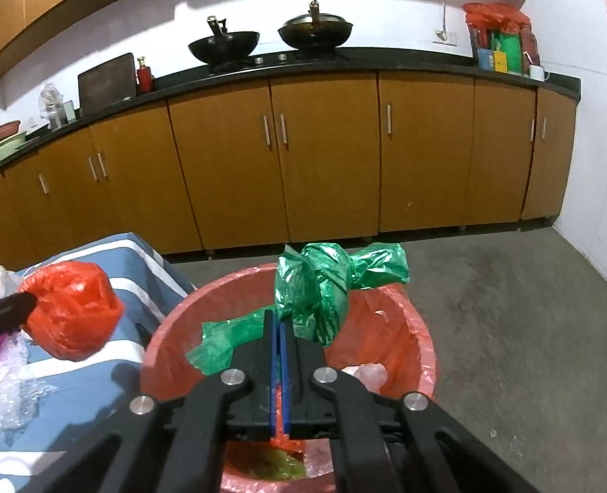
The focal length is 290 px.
Tell me if point (235, 479) is farther away than the red basin seen at (426, 355).
Answer:
no
For this photo, is point (125, 367) or the knotted green bag seen at (317, 289) closer to the camera?
Answer:
the knotted green bag seen at (317, 289)
Estimate the camera's range to point (430, 146). In m, please. Roughly is fine.
Answer:
about 1.01 m
